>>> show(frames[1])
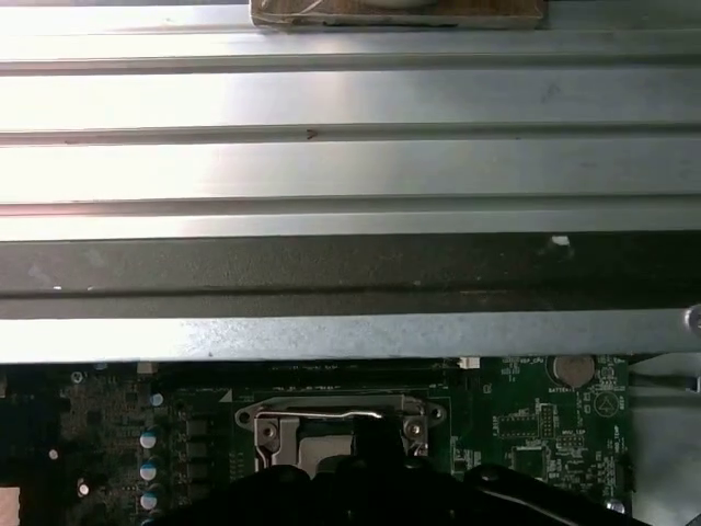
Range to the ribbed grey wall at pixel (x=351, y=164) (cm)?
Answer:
about 24.2 centimetres
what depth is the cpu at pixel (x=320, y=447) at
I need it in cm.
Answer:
about 20.3 centimetres
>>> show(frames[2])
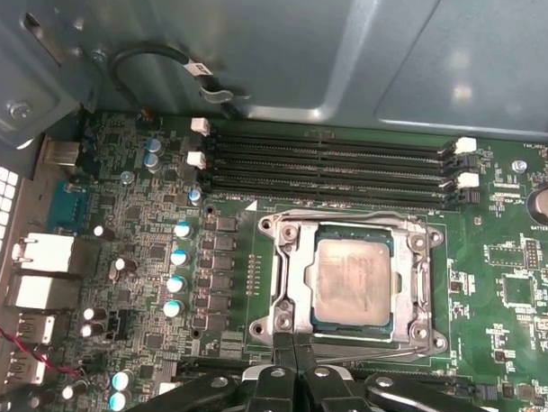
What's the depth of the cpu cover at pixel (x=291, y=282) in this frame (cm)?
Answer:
about 18.5 centimetres
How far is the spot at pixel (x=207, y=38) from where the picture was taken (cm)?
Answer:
about 15.6 centimetres
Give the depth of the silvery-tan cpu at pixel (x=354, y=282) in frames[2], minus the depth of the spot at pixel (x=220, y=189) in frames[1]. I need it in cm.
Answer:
-5.7 centimetres
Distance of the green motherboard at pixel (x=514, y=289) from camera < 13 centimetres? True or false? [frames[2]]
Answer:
false
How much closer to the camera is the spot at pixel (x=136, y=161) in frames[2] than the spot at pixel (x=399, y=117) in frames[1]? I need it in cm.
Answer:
3.5 centimetres
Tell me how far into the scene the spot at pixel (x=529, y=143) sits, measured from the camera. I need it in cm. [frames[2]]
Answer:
about 21.6 centimetres
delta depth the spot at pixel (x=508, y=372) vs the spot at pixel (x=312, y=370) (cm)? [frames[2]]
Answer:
about 6.7 centimetres
